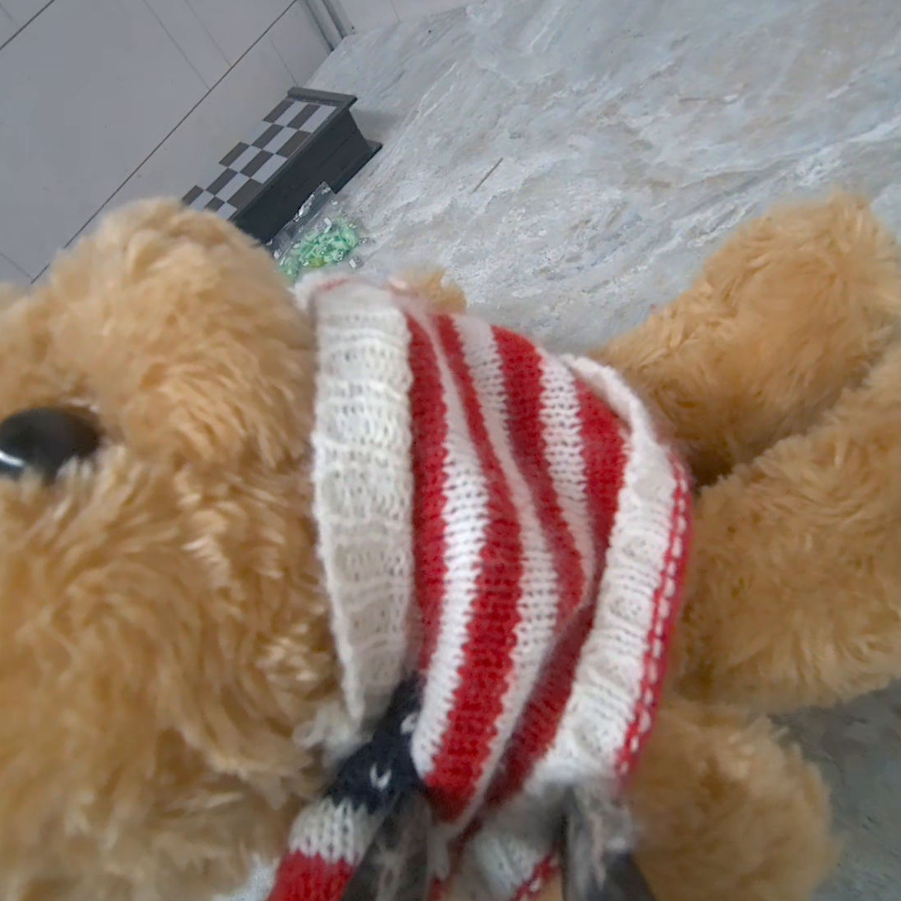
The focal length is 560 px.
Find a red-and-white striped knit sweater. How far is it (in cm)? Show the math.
Pixel: (500, 474)
Opposite edges: (331, 599), (682, 583)
Size in pixels = √((682 − 331)² + (599 − 583)²) = 351 px
Physical size ≈ 5.4 cm
Depth = focal length × physical size / size in pixels = 560 × 5.4 / 351 = 8.6 cm
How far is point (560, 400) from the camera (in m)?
0.100
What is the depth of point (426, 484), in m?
0.082
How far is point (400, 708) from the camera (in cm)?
8.2
